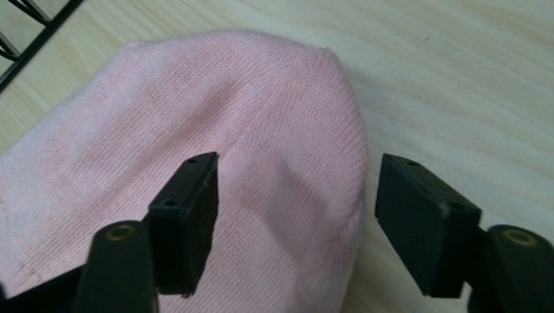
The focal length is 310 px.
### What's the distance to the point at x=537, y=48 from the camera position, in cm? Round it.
14

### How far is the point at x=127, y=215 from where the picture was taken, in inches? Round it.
6

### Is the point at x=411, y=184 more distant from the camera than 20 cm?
No.

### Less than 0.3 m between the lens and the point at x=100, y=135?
Yes.

